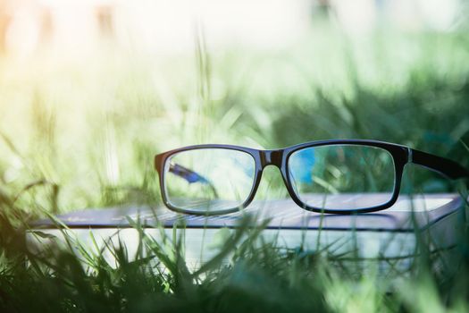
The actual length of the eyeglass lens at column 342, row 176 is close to 57 mm.
